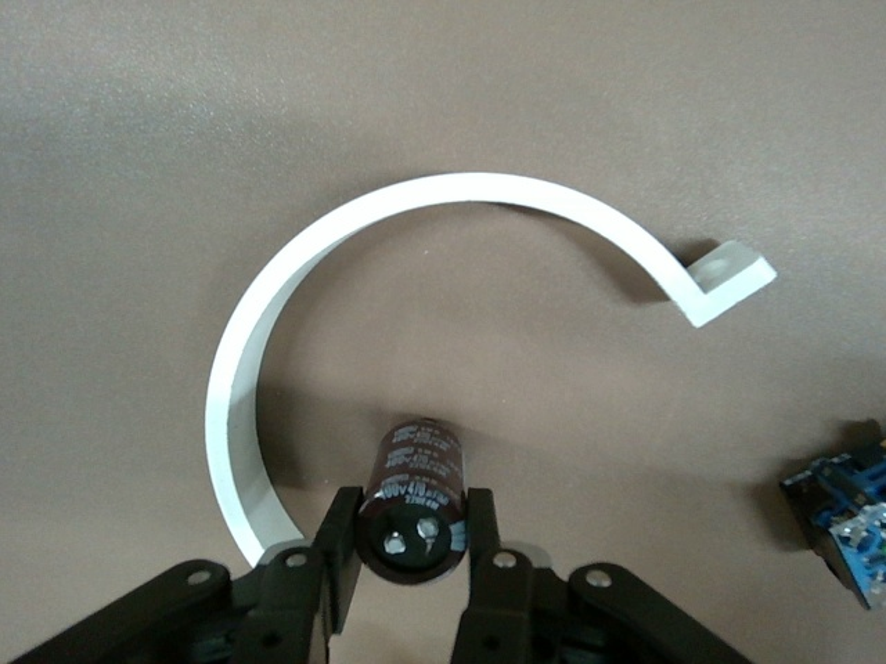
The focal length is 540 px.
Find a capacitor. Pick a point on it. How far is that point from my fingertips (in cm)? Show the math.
Where the fingertips would meet: pixel (413, 540), depth ≈ 16.4 cm
Capacitor: pixel (410, 518), depth ≈ 13.9 cm
Ahead = object depth - fingertip depth = 13.9 - 16.4 = -2.5 cm
Right of the fingertips ≈ 0.1 cm
Down from the fingertips ≈ -1.6 cm
Distance = sqrt(ahead^2 + right^2 + down^2) = sqrt((-2.5)^2 + 0.1^2 + (-1.6)^2) = 3.0 cm
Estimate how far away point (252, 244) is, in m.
0.168
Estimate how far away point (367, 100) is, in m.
0.157
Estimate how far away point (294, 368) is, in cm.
17.7
